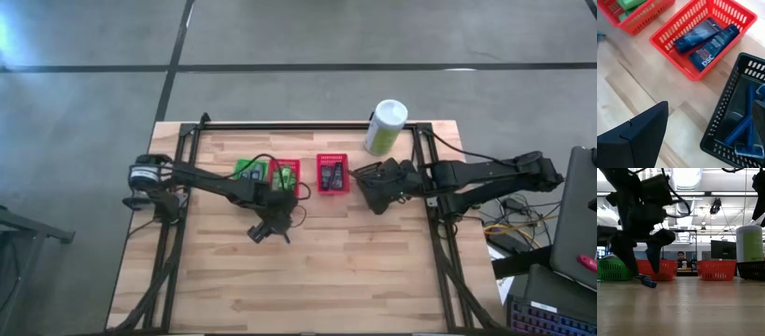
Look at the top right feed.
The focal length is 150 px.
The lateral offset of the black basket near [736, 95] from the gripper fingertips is 54 millimetres right.
